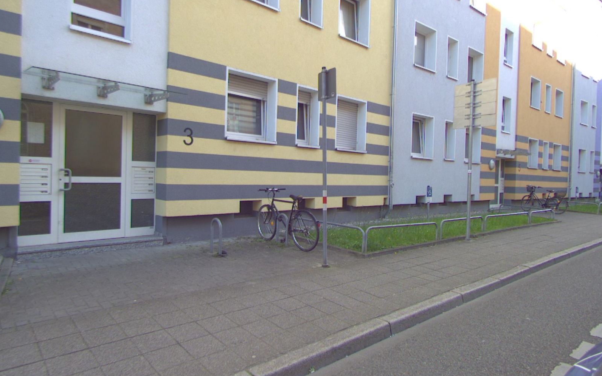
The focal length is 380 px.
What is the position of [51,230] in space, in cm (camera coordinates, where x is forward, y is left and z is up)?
(560, 383, -63)

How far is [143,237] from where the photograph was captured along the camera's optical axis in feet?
20.9

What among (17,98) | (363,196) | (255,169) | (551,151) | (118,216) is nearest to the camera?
(17,98)

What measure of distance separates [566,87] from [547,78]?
278 cm

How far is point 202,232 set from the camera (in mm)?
7117

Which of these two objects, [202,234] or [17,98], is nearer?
[17,98]

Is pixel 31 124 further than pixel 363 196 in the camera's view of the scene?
No

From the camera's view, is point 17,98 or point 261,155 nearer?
point 17,98

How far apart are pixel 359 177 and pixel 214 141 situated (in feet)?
14.8

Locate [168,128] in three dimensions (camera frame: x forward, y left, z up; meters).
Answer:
(6.37, 2.30, 0.99)

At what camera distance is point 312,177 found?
8926mm

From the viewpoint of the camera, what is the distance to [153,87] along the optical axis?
245 inches

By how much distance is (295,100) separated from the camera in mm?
8406

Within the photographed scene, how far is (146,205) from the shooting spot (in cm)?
669

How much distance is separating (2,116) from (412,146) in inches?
450

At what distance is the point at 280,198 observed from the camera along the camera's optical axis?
7196 millimetres

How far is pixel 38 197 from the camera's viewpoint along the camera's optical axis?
5.49 meters

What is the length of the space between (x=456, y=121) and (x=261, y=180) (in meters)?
4.89

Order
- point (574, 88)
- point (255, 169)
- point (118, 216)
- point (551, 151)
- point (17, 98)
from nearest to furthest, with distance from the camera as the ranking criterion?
point (17, 98) < point (118, 216) < point (255, 169) < point (551, 151) < point (574, 88)

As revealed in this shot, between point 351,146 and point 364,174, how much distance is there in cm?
84

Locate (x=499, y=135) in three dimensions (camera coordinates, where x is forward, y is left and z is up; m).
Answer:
(15.70, -8.10, 2.08)

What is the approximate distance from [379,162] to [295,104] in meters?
3.48

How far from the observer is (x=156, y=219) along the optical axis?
6.76 metres
